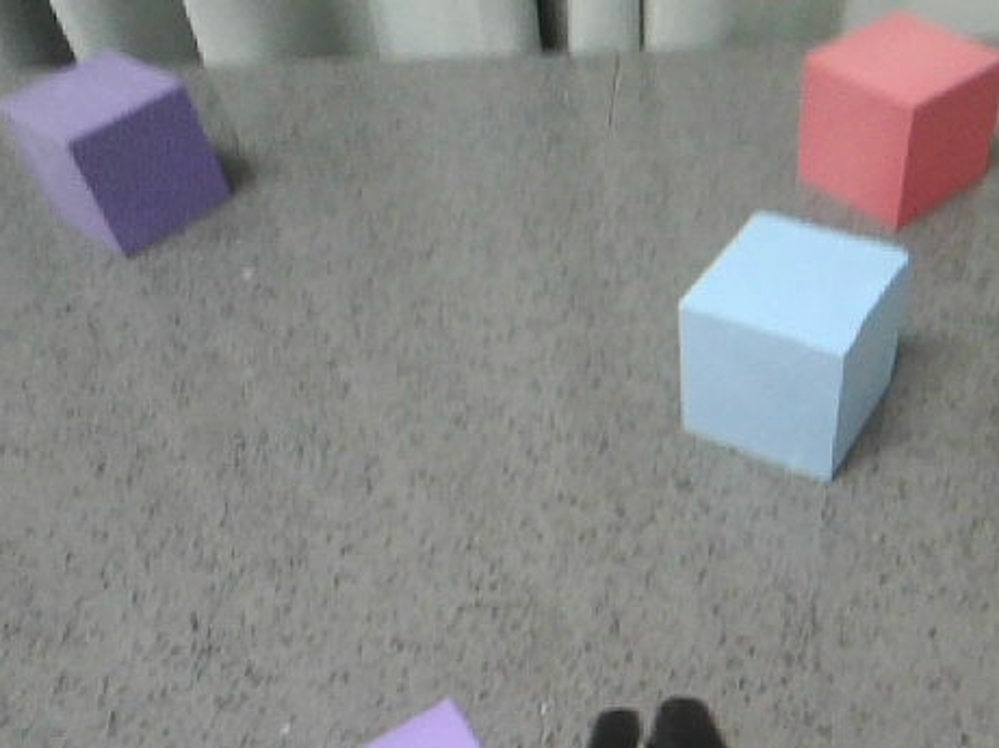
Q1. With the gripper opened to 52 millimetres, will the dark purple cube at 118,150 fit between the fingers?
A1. no

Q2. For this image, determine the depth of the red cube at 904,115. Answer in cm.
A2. 43.6 centimetres

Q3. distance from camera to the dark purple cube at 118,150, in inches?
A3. 18.3 inches

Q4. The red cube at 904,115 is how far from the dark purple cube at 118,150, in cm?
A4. 33.5 centimetres

